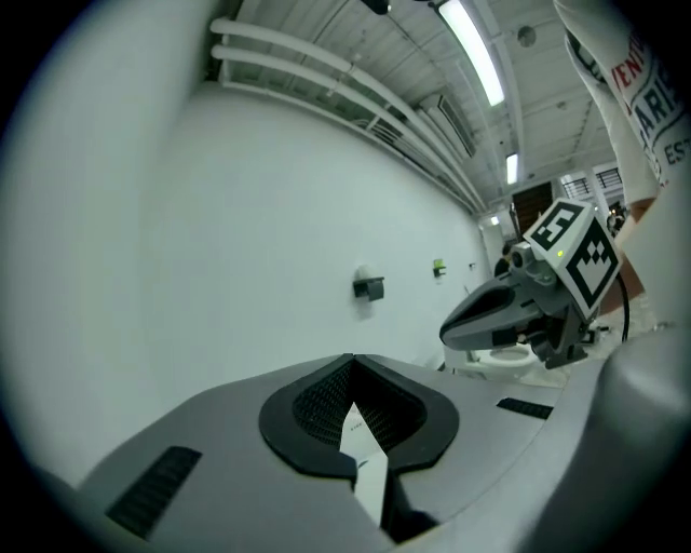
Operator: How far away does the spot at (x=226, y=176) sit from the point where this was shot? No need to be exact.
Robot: 2 feet.
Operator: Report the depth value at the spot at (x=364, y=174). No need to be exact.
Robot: 4 feet.
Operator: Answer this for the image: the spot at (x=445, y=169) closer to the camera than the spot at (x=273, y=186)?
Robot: Nope.
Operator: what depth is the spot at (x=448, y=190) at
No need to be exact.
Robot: 8 feet.
